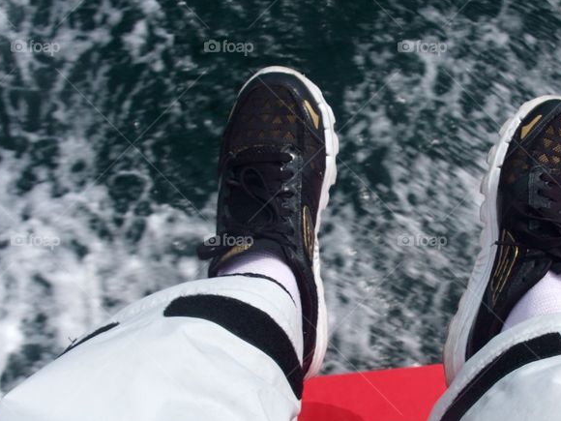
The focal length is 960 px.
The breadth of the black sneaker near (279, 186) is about 0.095 meters.
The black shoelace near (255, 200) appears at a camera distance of 0.783 meters.
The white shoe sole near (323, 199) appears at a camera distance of 0.840 meters.
